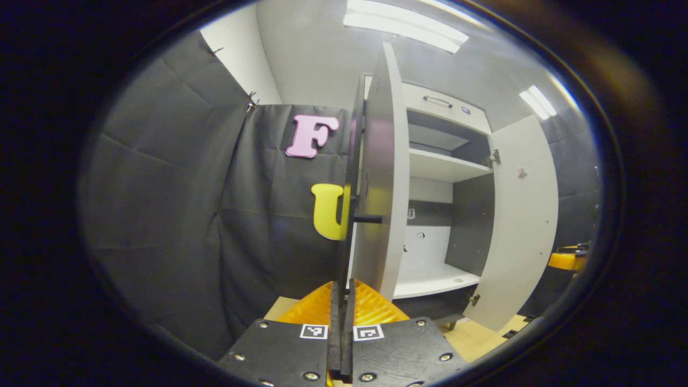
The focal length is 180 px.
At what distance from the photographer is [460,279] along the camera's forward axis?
0.453m

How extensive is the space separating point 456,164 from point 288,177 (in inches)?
29.12

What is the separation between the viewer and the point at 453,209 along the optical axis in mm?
665

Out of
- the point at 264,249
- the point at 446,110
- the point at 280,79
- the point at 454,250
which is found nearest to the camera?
the point at 446,110

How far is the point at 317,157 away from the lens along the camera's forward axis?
2.831 feet

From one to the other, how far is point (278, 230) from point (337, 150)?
0.558 metres

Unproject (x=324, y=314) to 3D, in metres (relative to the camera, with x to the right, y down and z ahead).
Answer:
(-0.011, 0.086, 0.086)

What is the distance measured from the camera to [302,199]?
0.837m

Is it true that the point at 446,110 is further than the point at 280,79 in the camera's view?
No

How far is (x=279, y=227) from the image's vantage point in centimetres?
80.9

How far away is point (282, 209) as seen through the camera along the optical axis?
0.820 meters

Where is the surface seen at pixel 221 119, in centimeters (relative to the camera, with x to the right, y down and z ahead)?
(-64.1, -46.8, 66.2)

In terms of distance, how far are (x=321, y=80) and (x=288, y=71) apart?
1.446ft

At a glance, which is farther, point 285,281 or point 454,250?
point 285,281

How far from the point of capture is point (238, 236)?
0.755m

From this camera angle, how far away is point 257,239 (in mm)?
779

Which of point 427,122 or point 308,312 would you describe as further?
point 427,122

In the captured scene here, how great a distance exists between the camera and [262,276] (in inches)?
30.20

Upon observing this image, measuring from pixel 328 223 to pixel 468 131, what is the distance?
761mm

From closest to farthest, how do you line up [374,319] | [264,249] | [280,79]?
[374,319] → [264,249] → [280,79]

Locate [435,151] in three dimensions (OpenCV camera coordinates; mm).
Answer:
(431, -232, 680)

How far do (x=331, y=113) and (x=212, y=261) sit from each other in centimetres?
114.3

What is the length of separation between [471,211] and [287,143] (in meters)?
0.965
